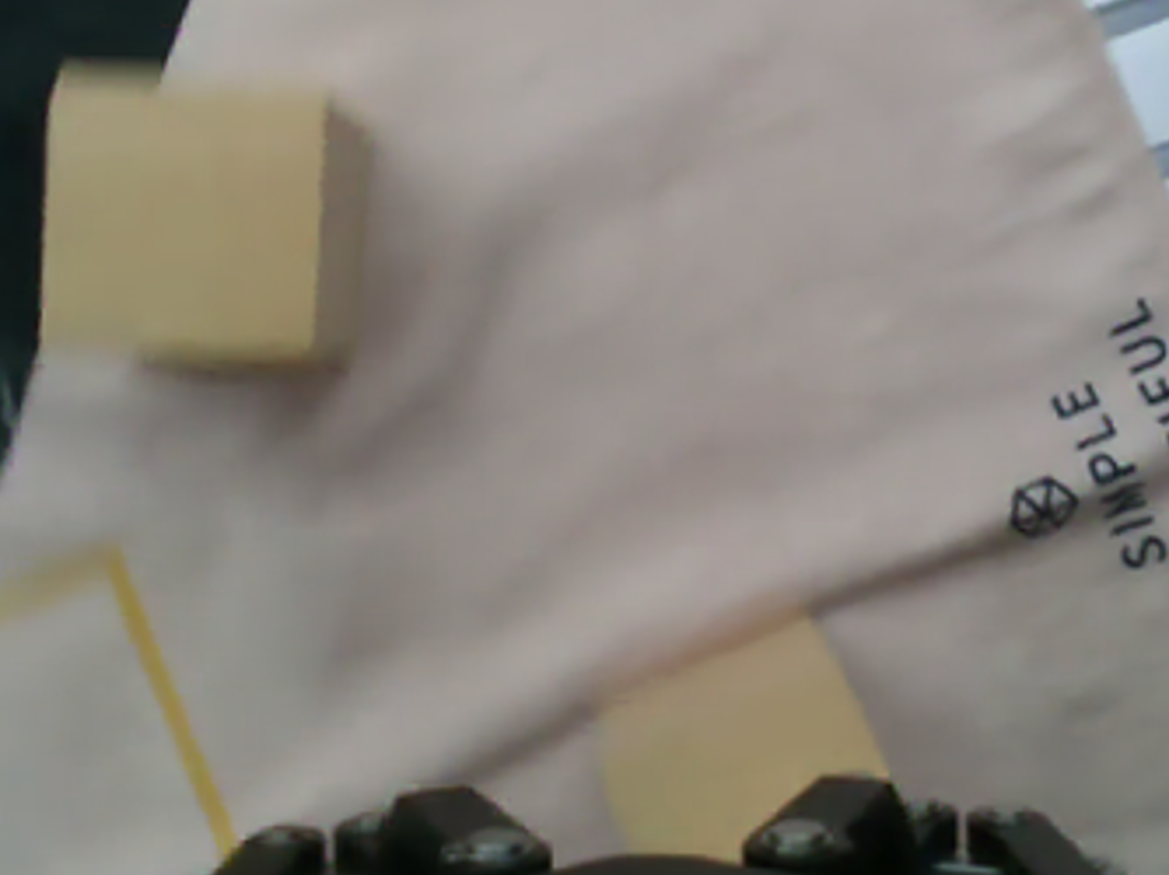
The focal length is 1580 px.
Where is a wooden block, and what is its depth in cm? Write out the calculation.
Location: (201, 180)
Edges: (196, 363), (210, 94)
Size in pixels = √((210 − 196)² + (363 − 94)²) = 269 px
Physical size ≈ 6.0 cm
Depth = focal length × physical size / size in pixels = 1580 × 6.0 / 269 = 35.2 cm
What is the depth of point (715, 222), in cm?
41.3
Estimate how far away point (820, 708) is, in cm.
35.8
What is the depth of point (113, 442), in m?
0.411
